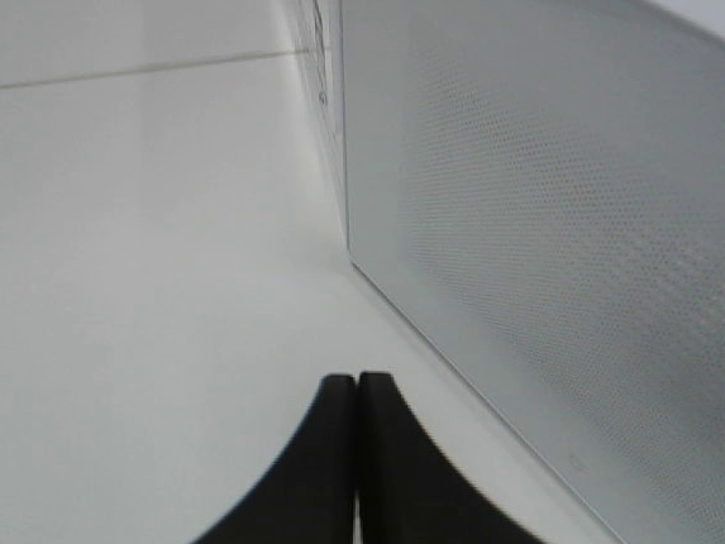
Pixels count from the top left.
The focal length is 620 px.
Find the distance between pixel column 153, row 506 and the camera.
A. 33.8 inches
B. 12.8 inches
C. 20.8 inches
Answer:
B
Would you say pixel column 160, row 321 lies more than 30 inches from where the camera is?
A. Yes
B. No
Answer:
B
the depth at pixel column 46, row 265?
A. 10.5 inches
B. 16.4 inches
Answer:
B
